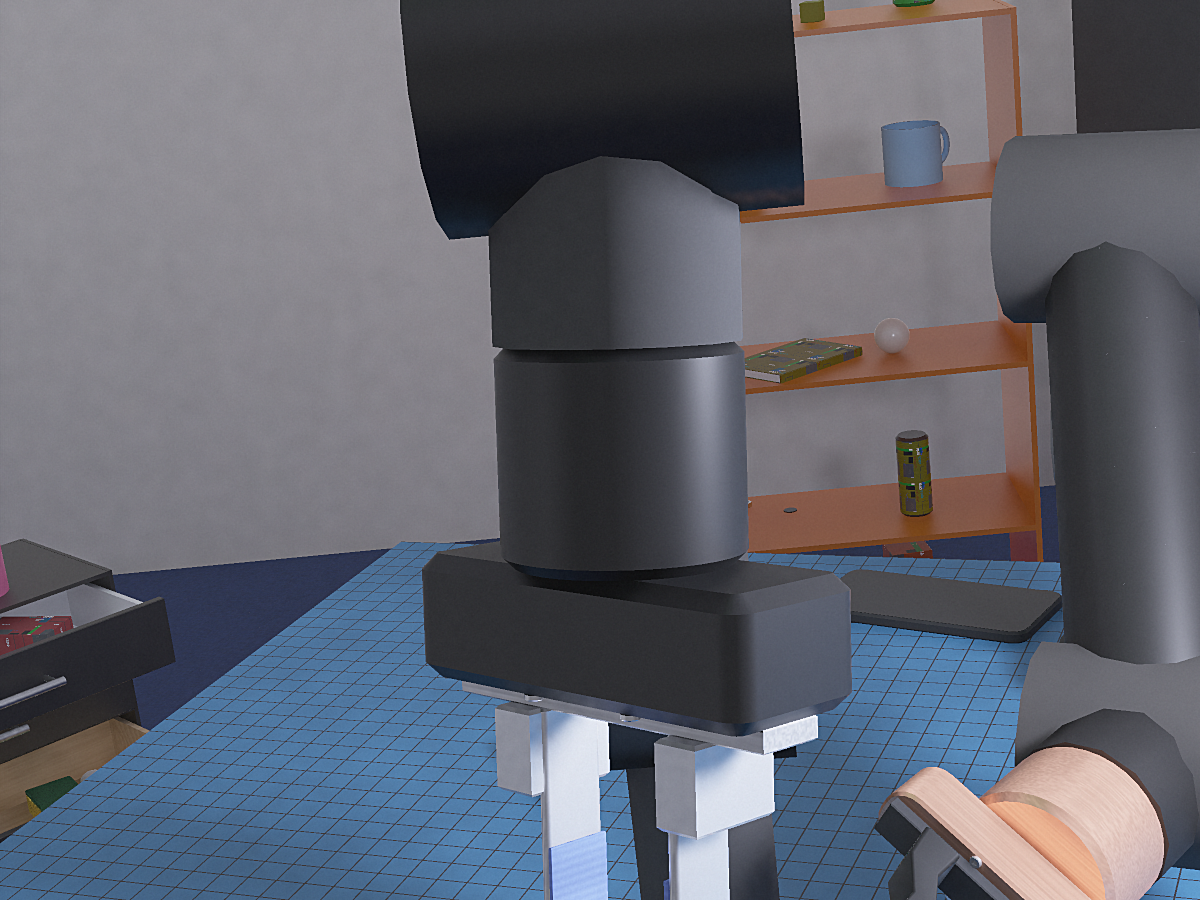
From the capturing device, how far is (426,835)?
1.116m

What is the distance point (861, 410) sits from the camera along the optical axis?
4126 millimetres

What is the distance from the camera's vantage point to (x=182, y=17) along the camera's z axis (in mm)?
3931

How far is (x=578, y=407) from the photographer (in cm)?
46.7

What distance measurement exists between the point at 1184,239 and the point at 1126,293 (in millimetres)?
37

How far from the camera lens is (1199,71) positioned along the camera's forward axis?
10.202 feet

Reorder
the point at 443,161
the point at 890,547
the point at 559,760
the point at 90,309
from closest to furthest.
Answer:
1. the point at 443,161
2. the point at 559,760
3. the point at 890,547
4. the point at 90,309

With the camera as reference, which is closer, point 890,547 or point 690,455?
point 690,455

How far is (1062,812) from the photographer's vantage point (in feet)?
2.576

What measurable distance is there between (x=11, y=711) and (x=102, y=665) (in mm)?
132

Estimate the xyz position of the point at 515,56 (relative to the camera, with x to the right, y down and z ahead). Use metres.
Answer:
(-0.019, -0.089, 0.449)

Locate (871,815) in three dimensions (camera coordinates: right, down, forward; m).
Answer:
(0.147, 0.198, 1.081)

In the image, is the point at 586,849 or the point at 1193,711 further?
the point at 1193,711

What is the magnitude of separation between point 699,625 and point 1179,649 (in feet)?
1.582

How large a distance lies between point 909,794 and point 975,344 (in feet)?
8.096

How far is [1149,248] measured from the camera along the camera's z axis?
96.1 cm

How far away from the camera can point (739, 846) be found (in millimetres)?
853
